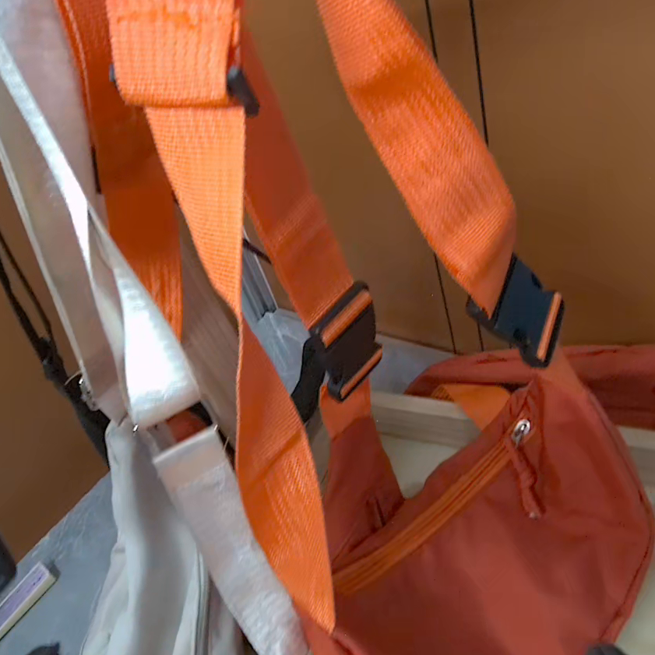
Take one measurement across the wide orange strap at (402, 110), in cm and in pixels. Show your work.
True size ≈ 3.4 cm
Edge pixels: (366, 130), (447, 86)
Apparent size = √((447 - 366)² + (130 - 86)²) = 92 px
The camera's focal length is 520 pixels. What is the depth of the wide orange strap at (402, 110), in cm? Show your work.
Distance from the camera = focal length · true size / apparent size = 520 · 3.4 / 92 = 19.2 cm
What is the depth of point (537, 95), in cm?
38.9
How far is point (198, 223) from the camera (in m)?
0.176
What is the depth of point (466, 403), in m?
0.463
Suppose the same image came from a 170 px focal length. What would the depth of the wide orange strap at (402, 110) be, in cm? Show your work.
Distance from the camera = focal length · true size / apparent size = 170 · 3.4 / 92 = 6.3 cm
